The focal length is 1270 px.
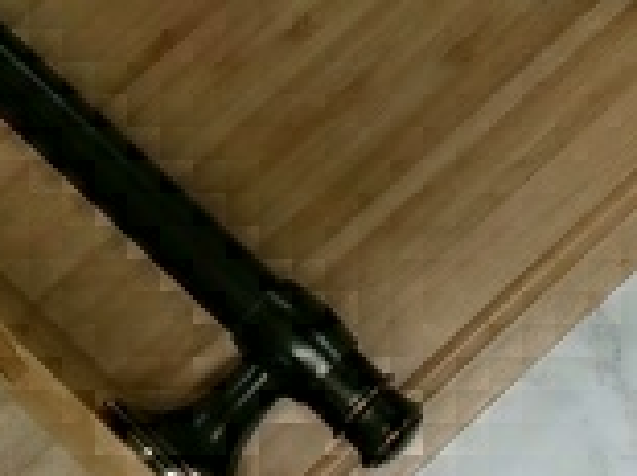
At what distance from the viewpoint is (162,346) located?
1.421 feet

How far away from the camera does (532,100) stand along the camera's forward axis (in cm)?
43.8

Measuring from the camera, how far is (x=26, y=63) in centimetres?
38.6

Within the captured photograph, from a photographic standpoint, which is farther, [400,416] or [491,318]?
[491,318]

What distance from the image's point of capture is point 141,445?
343 mm

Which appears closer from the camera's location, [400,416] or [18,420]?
[400,416]

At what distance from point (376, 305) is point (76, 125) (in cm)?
12.0

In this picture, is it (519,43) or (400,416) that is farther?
(519,43)

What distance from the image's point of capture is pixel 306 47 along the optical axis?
0.45 meters

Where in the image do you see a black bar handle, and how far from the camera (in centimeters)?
[55, 137], 37.9 centimeters

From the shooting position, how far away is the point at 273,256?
17.14 inches

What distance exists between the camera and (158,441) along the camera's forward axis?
343 mm

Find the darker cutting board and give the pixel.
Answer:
[425,121]

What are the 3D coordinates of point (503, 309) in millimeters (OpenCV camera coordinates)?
(63, 24, 428)

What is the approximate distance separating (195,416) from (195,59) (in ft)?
0.47

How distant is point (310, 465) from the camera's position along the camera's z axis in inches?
16.74

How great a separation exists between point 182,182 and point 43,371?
11.7 cm

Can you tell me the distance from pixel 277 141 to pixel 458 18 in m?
0.08

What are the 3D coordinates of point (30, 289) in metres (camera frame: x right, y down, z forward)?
(-0.099, 0.018, 0.438)
